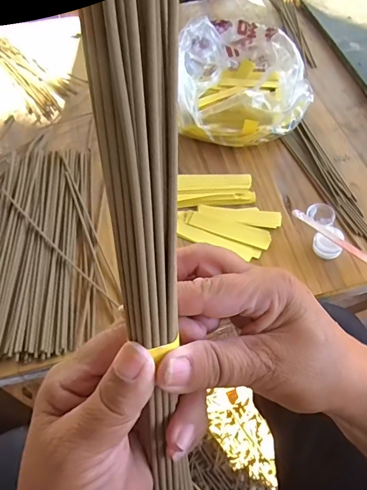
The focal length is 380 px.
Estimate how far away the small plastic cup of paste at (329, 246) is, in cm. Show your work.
Edges: (328, 226), (328, 260)
Physical size ≈ 4.3 cm
Apparent size = 260 − 226 = 34 px
Depth = focal length × physical size / apparent size = 380 × 4.3 / 34 = 48.1 cm
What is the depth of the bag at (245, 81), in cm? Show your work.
Edges: (178, 89), (312, 89)
Physical size ≈ 21.7 cm
Apparent size = 312 − 178 = 134 px
Depth = focal length × physical size / apparent size = 380 × 21.7 / 134 = 61.5 cm
